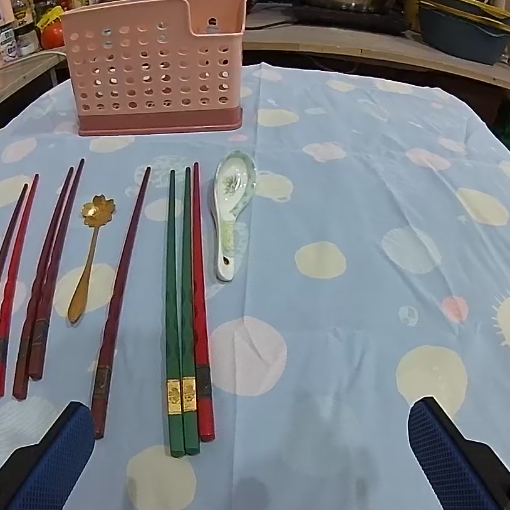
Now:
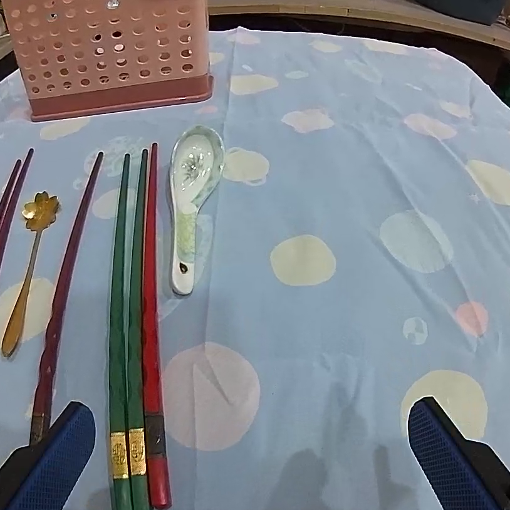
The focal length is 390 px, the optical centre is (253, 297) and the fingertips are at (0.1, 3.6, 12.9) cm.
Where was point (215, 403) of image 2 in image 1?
[252, 361]
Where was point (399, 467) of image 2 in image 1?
[396, 416]
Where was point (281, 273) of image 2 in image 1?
[303, 268]
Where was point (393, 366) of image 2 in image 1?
[390, 341]
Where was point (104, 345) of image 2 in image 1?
[161, 315]
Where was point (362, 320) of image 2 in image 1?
[366, 306]
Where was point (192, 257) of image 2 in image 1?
[232, 253]
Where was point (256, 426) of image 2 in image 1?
[284, 379]
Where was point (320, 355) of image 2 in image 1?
[334, 329]
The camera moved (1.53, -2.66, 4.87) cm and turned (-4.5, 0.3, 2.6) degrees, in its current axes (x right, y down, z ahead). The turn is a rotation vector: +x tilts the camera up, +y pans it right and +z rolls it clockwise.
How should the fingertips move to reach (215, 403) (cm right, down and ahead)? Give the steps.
Match in image 1: (252, 361)
Lens distortion: small
Corrected for the turn = (252, 361) rotated by (4.5, -0.3, -2.6) degrees = (252, 330)
Parallax in y = 330 - 403 = -73 px
Pixels from centre = 330 - 297 = 33 px
Depth = (focal length · move down - pixels from centre · move ahead) / parallax = (390 · (-2.66) - 33 · 4.87) / (-73) = (-1037.4 - 160.71) / (-73) = -1198.11 / (-73) = 16.4 cm
Right of the camera = (x - centre x) · depth / focal length = (215 - 253) · 16.4 / 390 = -1.6 cm
Down from the camera = (y - centre y) · depth / focal length = (403 - 297) · 16.4 / 390 = 4.5 cm
Offset = (right, down, depth) - fingertips = (-1.6, 4.5, 16.4) - (0.1, 3.6, 12.9) = (-1.7, 0.9, 3.5) cm
Is that point where the fingertips would close? no
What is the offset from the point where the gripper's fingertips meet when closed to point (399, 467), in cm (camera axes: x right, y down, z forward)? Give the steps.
Match in image 1: (396, 416)
Lens distortion: too large to triangulate
Depth by eye ≈ 13.9 cm
Right of the camera ≈ 5.9 cm
Down from the camera ≈ 6.9 cm
Offset = (right, down, depth) - fingertips = (5.9, 6.9, 13.9) - (0.1, 3.6, 12.9) = (5.8, 3.3, 1.0) cm
Is that point where the fingertips would close? no
